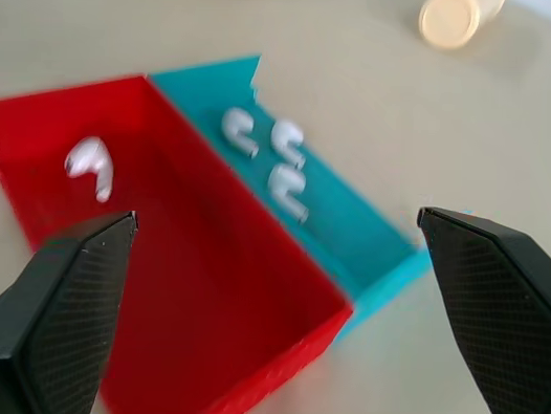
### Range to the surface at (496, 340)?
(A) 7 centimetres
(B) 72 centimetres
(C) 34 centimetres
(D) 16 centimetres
(A) 7 centimetres

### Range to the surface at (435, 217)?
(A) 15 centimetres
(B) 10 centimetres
(B) 10 centimetres

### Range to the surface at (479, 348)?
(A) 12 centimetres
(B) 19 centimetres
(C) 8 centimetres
(C) 8 centimetres

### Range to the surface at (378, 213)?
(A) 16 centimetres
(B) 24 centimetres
(B) 24 centimetres

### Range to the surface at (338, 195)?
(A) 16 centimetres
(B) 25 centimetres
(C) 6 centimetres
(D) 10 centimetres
(B) 25 centimetres

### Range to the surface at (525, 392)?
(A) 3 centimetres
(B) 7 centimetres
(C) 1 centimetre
(B) 7 centimetres

